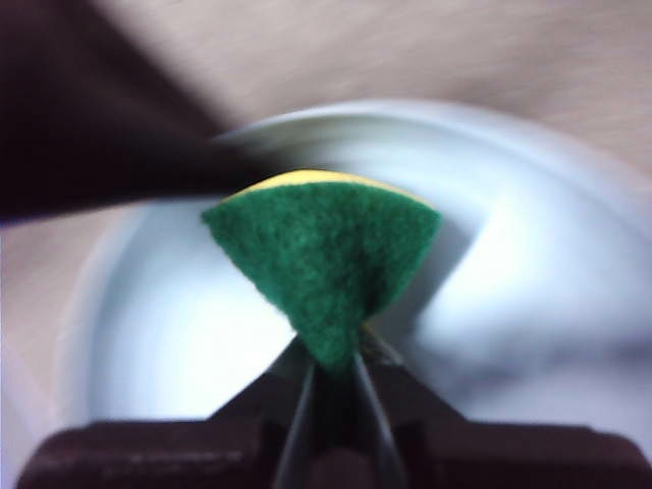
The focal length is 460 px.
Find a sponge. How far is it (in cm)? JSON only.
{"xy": [331, 243], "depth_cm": 11.9}
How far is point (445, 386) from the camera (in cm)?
22.4
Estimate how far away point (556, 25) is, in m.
0.312
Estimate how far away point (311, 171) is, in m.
0.164
